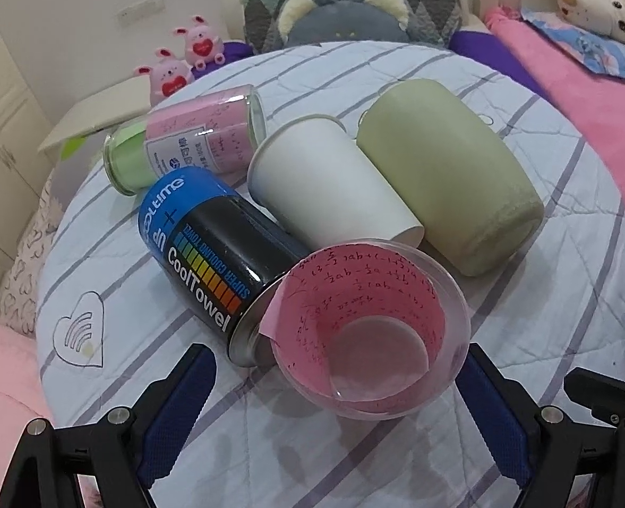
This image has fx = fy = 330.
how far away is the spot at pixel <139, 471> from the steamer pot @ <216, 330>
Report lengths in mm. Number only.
steamer pot not visible
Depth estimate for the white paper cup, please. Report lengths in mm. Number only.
157
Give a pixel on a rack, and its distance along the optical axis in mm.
no rack in this image
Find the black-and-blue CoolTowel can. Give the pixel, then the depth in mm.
<213, 253>, 140 millimeters
